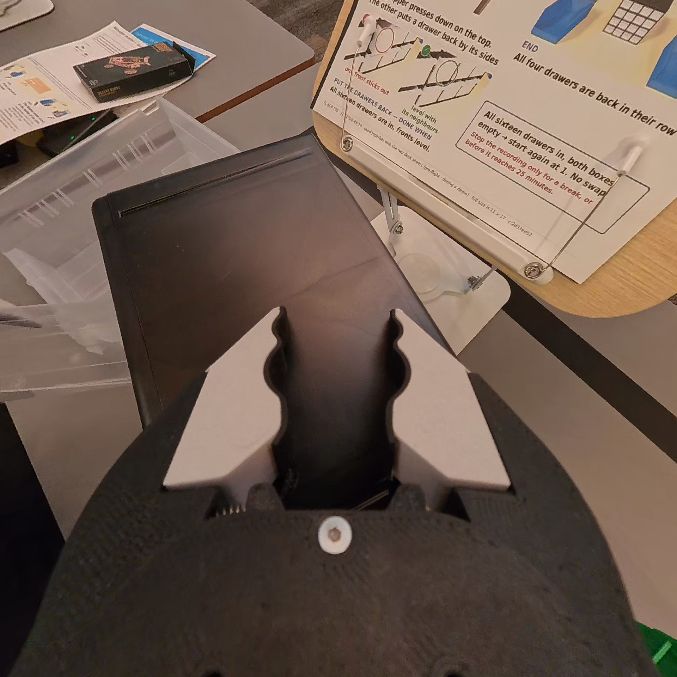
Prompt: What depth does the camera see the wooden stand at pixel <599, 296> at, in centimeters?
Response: I'd estimate 20.9 cm.

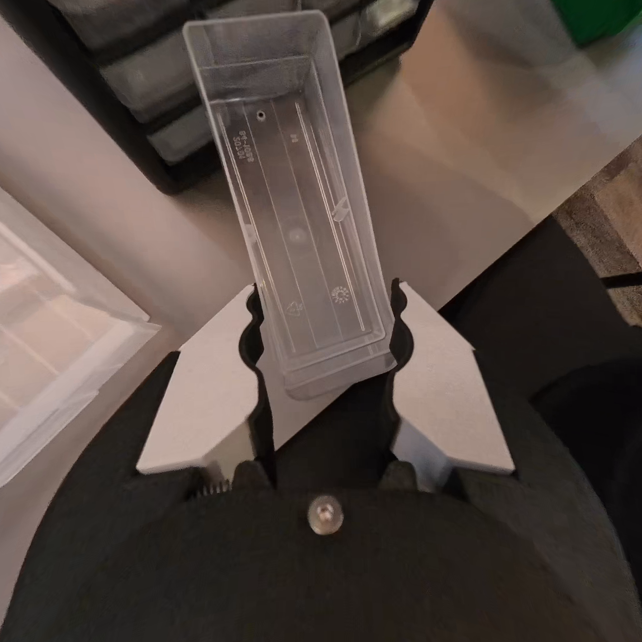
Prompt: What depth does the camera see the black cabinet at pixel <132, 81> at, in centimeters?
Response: I'd estimate 14.3 cm.

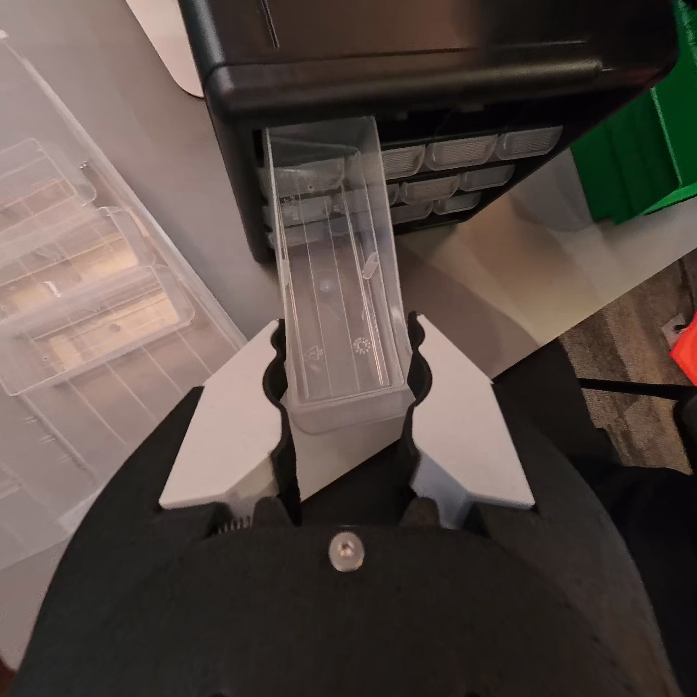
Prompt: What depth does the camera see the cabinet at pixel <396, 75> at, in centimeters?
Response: I'd estimate 13.1 cm.

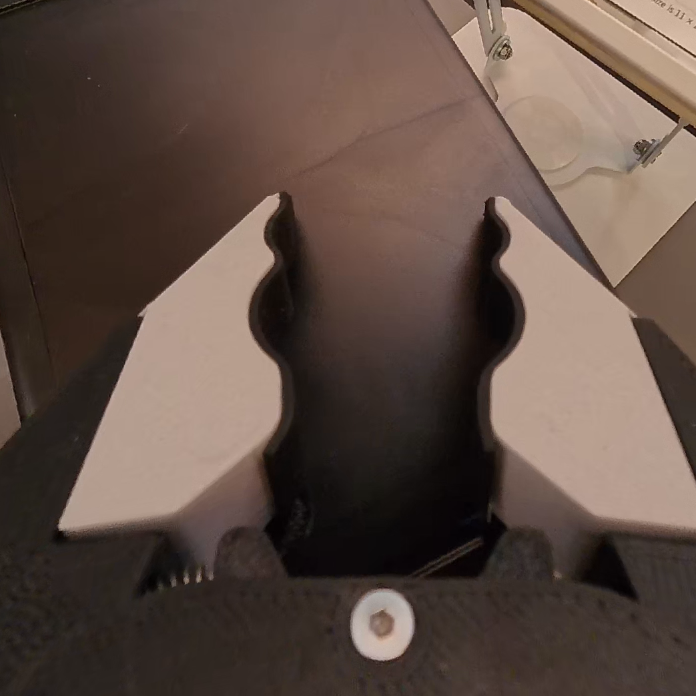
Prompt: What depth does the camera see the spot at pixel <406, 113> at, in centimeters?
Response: I'd estimate 15.7 cm.

